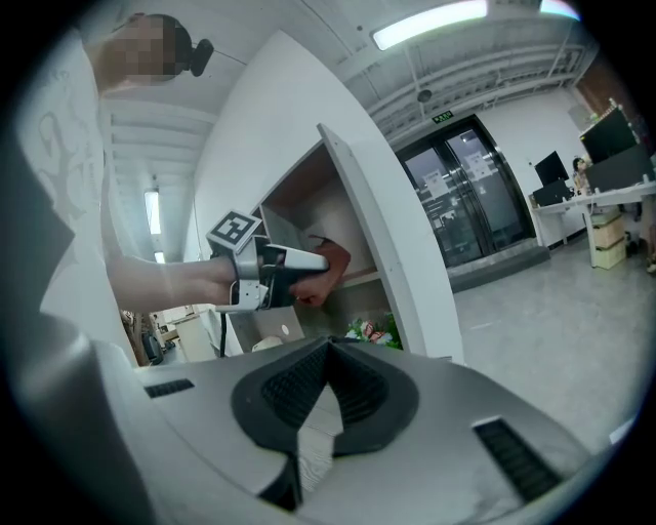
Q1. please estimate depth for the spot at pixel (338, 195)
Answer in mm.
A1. Roughly 410 mm

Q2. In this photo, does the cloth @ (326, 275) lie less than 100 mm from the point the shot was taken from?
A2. No

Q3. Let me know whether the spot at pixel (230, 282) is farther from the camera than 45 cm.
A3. No

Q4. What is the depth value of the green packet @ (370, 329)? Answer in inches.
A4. Roughly 11.9 in

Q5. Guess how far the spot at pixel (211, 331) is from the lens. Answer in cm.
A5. Roughly 198.3 cm

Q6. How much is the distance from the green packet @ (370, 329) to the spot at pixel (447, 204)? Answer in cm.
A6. Roughly 304.5 cm

